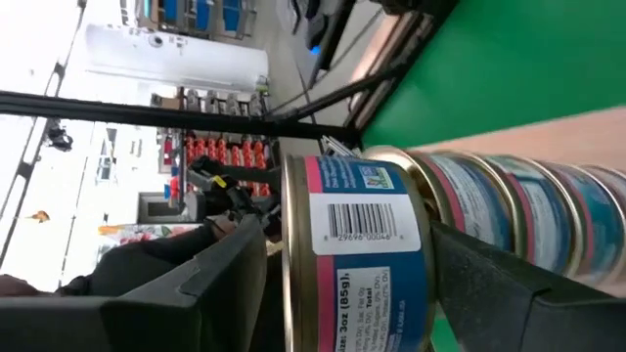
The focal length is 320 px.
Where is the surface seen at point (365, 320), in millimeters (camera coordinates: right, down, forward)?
(14, 39, 88)

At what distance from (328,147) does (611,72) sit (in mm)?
556

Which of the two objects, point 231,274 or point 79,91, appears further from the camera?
point 79,91

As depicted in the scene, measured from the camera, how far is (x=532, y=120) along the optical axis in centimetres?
43.4

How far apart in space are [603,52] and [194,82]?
5035 mm

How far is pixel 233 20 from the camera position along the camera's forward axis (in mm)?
5461

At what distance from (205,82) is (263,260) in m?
5.197

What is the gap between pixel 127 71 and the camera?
4.346m

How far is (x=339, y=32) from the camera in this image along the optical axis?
34.72 inches

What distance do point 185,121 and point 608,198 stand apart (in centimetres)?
68.0

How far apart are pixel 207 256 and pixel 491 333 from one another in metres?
0.068

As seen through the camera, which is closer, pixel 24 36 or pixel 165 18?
pixel 24 36

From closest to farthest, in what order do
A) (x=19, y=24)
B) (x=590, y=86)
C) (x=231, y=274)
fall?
(x=231, y=274) → (x=590, y=86) → (x=19, y=24)

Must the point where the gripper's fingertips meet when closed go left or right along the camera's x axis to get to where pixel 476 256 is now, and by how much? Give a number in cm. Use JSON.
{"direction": "right", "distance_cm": 2.8}

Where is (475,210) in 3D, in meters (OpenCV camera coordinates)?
(0.064, 0.013, 0.127)

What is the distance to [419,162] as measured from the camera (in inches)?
5.32

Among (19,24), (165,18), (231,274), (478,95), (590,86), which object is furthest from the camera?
(165,18)

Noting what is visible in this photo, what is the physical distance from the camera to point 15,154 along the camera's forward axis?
7.861 ft

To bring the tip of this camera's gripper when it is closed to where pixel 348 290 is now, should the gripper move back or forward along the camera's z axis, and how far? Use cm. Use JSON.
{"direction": "back", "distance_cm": 2.3}

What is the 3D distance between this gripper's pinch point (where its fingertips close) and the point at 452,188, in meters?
0.051

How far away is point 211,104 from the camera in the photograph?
508.1cm

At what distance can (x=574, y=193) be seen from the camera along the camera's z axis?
0.504 feet

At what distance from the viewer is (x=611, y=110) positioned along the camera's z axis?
24.1 centimetres

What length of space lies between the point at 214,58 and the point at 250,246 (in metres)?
5.172

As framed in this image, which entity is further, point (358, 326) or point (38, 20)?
point (38, 20)

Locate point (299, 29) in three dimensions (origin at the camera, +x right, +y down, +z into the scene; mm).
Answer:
(-51, -505, 1078)

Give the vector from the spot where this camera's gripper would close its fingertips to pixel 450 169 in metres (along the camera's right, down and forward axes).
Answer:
(0.047, -0.022, 0.027)
